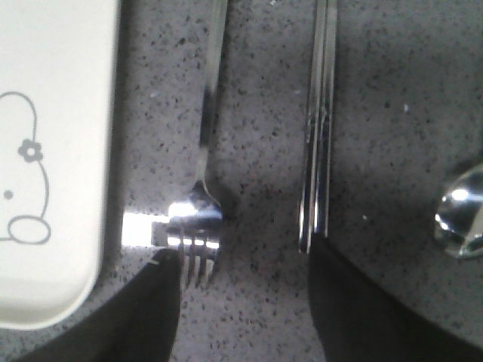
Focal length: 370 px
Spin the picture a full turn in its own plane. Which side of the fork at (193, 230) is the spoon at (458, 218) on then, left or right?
Right

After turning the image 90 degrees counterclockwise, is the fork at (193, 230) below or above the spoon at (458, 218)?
Below

